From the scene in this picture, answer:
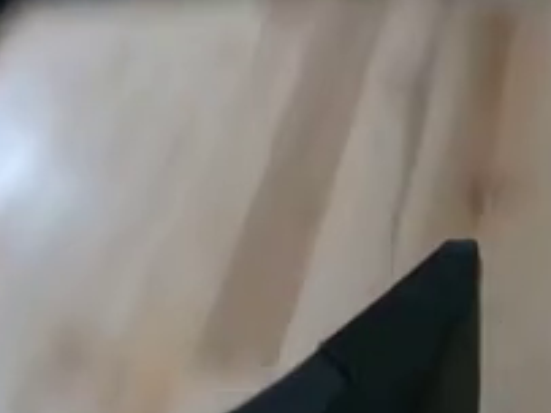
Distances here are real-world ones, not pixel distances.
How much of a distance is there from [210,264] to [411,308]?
1.312ft

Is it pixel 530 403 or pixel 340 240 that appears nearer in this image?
pixel 530 403

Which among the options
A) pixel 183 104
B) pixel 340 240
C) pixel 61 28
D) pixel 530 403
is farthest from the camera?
pixel 61 28

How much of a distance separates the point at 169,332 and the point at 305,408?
39.7 cm

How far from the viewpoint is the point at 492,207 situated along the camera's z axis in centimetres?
43.9

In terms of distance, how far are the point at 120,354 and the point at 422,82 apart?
22.4 cm

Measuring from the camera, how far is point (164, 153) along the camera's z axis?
1.823 feet

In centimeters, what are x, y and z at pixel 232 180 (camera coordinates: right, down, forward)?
(-2.2, -1.5, 52.0)

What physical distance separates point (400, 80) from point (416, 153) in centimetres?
6.6

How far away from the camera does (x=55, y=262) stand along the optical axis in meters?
0.522

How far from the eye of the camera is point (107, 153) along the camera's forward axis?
573 millimetres

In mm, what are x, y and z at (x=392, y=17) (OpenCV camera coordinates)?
(77, -125, 576)

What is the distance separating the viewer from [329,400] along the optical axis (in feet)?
0.223

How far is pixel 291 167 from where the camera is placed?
51.0cm

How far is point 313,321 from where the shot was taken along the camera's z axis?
432 mm

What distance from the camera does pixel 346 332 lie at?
3.14 inches

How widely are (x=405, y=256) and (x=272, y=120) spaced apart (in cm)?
14.6

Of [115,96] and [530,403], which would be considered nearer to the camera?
[530,403]

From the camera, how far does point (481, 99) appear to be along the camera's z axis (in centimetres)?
49.5

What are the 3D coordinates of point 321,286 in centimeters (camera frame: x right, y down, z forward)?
(2.4, 3.9, 44.5)

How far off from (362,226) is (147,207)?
0.132 meters

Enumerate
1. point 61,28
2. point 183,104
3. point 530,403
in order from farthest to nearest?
point 61,28 → point 183,104 → point 530,403

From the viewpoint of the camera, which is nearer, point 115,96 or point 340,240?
point 340,240
